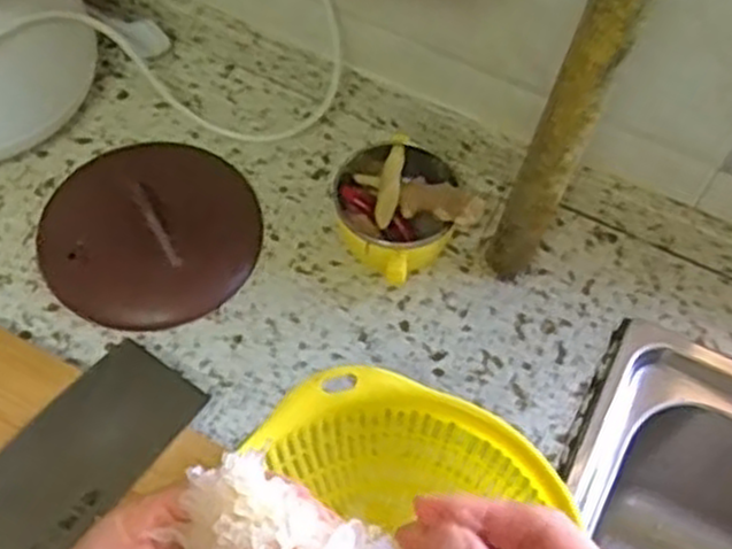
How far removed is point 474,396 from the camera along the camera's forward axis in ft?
2.093

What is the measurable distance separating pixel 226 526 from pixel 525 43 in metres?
0.453

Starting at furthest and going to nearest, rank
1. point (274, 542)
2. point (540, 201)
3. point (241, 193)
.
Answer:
1. point (241, 193)
2. point (540, 201)
3. point (274, 542)

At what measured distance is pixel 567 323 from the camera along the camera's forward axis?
67.3 centimetres

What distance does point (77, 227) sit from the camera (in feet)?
2.229

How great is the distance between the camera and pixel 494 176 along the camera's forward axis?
724 mm

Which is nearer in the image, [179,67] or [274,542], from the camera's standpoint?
[274,542]

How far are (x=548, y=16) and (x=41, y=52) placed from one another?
374 millimetres

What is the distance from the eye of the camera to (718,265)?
692 mm

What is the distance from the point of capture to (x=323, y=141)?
2.451 feet

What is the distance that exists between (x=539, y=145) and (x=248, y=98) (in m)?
0.309

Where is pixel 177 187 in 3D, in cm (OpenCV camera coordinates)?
(-15.1, -6.9, 70.4)

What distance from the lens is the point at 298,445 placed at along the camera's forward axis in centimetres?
52.4

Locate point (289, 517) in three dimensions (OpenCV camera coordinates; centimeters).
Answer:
(-2.7, 8.4, 30.6)

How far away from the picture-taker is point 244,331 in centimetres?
65.5

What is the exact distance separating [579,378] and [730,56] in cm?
24.4

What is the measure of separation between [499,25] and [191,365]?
33.3cm

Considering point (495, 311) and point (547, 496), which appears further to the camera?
point (495, 311)

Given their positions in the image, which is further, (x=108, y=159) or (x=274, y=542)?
(x=108, y=159)

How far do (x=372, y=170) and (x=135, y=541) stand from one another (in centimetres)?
42.7

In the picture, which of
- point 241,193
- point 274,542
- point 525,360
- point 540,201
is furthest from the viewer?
point 241,193

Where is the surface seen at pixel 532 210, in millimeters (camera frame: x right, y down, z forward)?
(115, -44, 610)

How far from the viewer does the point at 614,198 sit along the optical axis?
0.693 meters
